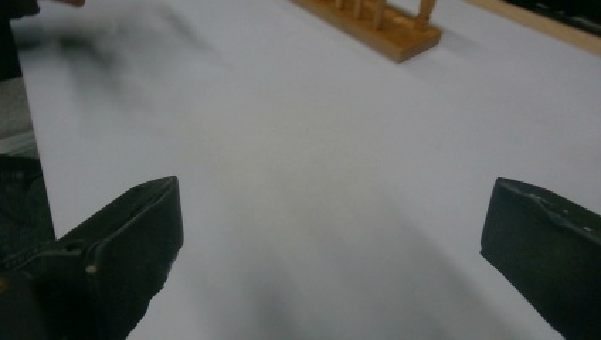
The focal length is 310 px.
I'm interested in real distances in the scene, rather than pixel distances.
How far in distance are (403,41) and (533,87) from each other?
129 millimetres

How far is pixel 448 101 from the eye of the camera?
27.5cm

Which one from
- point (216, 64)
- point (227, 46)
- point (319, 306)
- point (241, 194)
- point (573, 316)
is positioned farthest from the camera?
point (227, 46)

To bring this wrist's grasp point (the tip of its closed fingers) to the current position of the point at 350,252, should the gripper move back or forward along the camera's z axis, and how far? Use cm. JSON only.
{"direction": "forward", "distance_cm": 7.0}

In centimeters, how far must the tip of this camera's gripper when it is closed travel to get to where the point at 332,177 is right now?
10.8

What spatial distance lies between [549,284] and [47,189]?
0.871 ft

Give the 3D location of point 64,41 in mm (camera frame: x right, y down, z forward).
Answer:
(-257, -139, 334)

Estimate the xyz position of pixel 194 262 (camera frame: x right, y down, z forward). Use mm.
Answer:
(-60, 54, 177)

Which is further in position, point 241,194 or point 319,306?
point 241,194

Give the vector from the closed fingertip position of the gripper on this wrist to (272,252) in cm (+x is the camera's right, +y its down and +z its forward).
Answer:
(-2.5, 4.3, 7.0)

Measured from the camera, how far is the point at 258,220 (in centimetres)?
19.6

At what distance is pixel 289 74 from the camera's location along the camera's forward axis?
301 mm

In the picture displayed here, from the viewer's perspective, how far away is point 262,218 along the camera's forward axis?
0.646 feet

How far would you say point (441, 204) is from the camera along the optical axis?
0.205 meters

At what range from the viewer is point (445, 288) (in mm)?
169

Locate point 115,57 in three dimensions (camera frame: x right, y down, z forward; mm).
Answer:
(-190, -116, 316)

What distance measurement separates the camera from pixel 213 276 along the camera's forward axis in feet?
0.563

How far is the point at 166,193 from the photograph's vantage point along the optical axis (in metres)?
0.078

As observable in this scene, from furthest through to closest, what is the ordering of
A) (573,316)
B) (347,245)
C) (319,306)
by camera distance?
1. (347,245)
2. (319,306)
3. (573,316)

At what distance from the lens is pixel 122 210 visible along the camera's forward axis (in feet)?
0.224

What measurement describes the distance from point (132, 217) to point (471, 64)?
1.134 ft

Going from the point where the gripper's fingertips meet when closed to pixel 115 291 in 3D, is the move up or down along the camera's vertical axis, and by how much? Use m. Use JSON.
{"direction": "down", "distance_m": 0.017}

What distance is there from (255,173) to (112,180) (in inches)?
3.91

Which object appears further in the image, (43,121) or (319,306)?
(43,121)

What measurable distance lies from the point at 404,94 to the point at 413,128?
0.045 meters

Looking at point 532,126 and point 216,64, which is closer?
point 532,126

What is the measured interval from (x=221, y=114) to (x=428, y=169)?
171 millimetres
